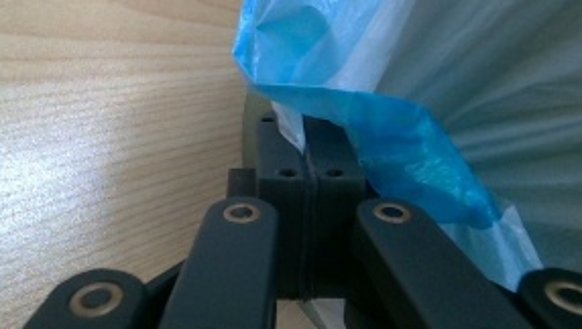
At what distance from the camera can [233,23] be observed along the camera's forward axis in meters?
0.173

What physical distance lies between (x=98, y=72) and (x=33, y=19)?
0.024 metres

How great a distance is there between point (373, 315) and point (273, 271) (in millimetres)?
25

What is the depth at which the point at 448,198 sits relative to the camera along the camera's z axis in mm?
105

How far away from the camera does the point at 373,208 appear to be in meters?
0.082

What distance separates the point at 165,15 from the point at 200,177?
6.2cm

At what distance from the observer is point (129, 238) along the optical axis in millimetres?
122

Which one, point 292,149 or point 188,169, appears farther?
point 188,169

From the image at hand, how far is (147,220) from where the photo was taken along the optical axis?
0.127 meters

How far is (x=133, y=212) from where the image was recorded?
12.5 cm

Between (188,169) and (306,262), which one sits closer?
(306,262)

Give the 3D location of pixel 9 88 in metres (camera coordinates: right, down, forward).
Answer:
(-0.078, -0.021, 0.117)

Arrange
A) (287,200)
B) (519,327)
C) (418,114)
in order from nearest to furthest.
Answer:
(519,327), (287,200), (418,114)

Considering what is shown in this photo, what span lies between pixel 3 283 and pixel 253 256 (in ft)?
0.239

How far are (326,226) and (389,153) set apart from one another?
0.111ft

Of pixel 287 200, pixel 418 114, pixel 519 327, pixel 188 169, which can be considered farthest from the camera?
pixel 188 169

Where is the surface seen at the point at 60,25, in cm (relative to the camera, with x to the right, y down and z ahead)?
(-7.2, -4.3, 13.1)

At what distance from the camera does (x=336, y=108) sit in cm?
11.1

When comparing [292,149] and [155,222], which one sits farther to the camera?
[155,222]

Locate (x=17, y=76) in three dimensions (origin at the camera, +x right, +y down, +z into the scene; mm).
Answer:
(-77, -25, 119)

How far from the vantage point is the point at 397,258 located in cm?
6.7

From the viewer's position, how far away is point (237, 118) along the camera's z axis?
0.158 meters
